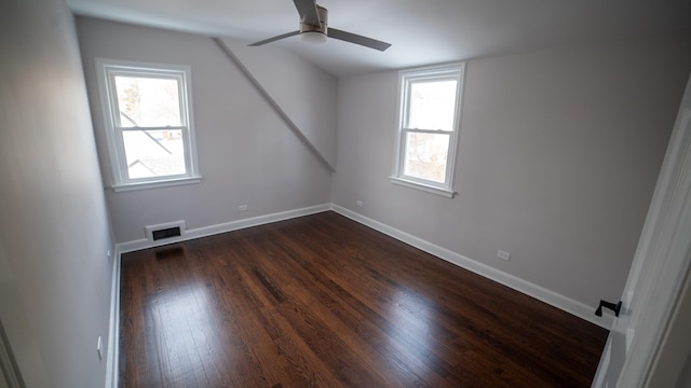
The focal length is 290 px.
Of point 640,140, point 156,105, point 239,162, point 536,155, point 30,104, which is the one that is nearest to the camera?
point 30,104

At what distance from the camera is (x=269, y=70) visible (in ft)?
13.0

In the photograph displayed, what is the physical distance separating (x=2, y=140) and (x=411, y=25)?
107 inches

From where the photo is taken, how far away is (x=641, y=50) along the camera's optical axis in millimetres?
2100

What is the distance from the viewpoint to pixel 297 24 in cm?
292

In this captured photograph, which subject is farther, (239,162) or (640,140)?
(239,162)

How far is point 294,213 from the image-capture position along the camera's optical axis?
4.90 meters

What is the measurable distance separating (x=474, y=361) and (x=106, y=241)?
3.18 meters

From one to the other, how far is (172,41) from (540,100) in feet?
12.8

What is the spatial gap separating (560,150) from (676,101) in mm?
714

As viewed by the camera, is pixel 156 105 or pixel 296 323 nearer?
pixel 296 323

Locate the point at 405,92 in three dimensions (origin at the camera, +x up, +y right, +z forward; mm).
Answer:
(1325, 778, 3801)

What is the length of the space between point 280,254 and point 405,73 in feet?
9.02

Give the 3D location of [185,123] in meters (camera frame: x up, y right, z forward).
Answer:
(0.88, -2.00, 3.65)

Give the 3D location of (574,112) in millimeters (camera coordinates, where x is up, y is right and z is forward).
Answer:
(678, 1908, 2434)

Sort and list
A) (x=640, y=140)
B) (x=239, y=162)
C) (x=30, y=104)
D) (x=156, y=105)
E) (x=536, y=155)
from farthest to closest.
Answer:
1. (x=239, y=162)
2. (x=156, y=105)
3. (x=536, y=155)
4. (x=640, y=140)
5. (x=30, y=104)

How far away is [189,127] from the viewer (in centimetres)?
367

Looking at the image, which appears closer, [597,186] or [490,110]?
[597,186]

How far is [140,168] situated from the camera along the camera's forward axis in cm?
350

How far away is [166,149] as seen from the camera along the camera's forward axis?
3639mm

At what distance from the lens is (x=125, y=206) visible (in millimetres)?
3428

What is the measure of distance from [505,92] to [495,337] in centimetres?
222

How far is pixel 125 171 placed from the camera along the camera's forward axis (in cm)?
338
